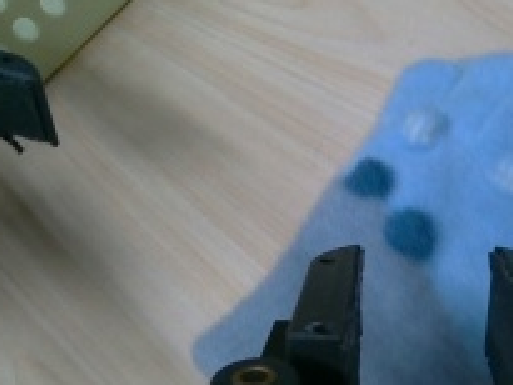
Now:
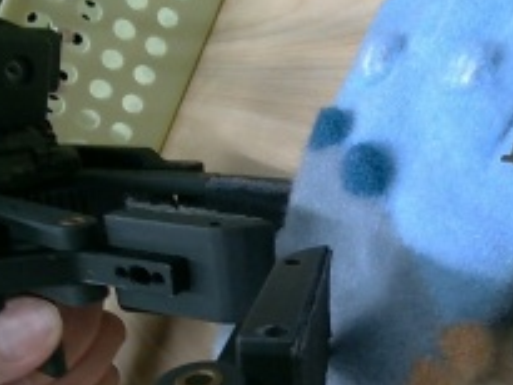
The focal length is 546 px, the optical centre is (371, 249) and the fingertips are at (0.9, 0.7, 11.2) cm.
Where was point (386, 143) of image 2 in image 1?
[431, 215]
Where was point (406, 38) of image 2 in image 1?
[449, 122]
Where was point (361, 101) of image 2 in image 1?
[403, 164]
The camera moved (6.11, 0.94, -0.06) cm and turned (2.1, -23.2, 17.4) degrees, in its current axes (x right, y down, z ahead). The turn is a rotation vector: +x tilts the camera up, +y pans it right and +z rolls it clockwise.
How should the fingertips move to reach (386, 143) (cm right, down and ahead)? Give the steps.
Same point in image 1: (431, 215)
Lens distortion: small
With the camera's turn undone = (431, 215) rotated by (-2.1, 23.2, -17.4) degrees = (663, 176)
Disparity in x = 663 - 386 = 277 px
Pixels from centre = 663 - 371 = 292 px
Depth = (focal length * move right - pixels from centre * move ahead) / disparity = (546 * 6.11 - 292 * (-0.06)) / 277 = (3336.06 - (-17.52)) / 277 = 3353.58 / 277 = 12.1 cm
Right of the camera = (x - centre x) * depth / focal length = (386 - 371) * 12.1 / 546 = 0.3 cm
Down from the camera = (y - centre y) * depth / focal length = (143 - 249) * 12.1 / 546 = -2.3 cm
Offset = (right, down, depth) - fingertips = (0.3, -2.3, 12.1) - (0.9, 0.7, 11.2) = (-0.6, -3.0, 0.9) cm
Between the fingers? no
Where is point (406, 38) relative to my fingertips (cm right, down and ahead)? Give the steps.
Same point in image 1: (449, 122)
Lens distortion: small
With the camera's turn undone = (449, 122) rotated by (-2.1, 23.2, -17.4) degrees = (649, 71)
Disparity in x = 649 - 406 = 243 px
Pixels from centre = 649 - 371 = 278 px
Depth = (focal length * move right - pixels from centre * move ahead) / disparity = (546 * 6.11 - 278 * (-0.06)) / 243 = (3336.06 - (-16.68)) / 243 = 3352.74 / 243 = 13.8 cm
Right of the camera = (x - centre x) * depth / focal length = (406 - 371) * 13.8 / 546 = 0.9 cm
Down from the camera = (y - centre y) * depth / focal length = (38 - 249) * 13.8 / 546 = -5.3 cm
Offset = (right, down, depth) - fingertips = (0.9, -5.3, 13.8) - (0.9, 0.7, 11.2) = (0.0, -6.0, 2.6) cm
Between the fingers? no
